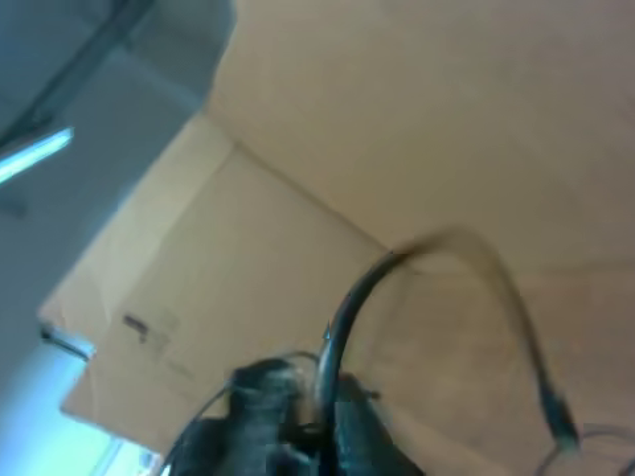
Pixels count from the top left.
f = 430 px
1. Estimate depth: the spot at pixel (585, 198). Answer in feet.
2.0 feet
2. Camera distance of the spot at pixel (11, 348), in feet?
10.1 feet
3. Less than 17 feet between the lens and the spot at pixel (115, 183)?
yes
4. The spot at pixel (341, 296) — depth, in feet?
4.2 feet
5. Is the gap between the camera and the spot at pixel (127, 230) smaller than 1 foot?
no
